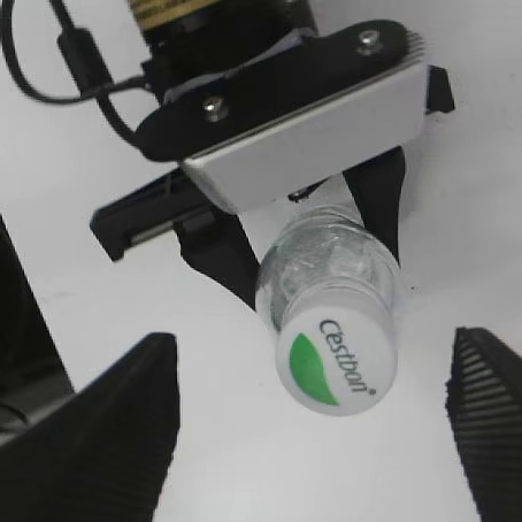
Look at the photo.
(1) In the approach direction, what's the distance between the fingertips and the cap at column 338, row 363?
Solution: 1.6 cm
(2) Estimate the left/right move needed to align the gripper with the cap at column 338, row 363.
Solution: right: 0.5 cm
